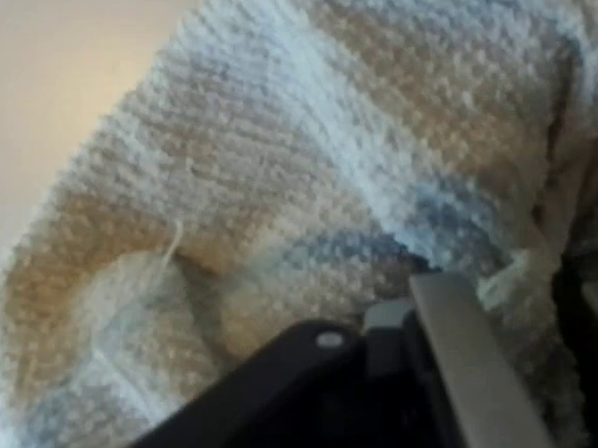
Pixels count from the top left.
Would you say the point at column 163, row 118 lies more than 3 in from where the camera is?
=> yes
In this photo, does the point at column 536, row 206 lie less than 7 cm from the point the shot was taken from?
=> no
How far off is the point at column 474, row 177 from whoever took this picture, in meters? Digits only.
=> 0.124
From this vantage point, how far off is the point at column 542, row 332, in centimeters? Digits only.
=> 12.8
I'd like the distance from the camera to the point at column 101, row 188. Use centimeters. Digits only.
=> 15.9
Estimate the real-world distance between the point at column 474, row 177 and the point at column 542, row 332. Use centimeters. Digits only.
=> 3.0
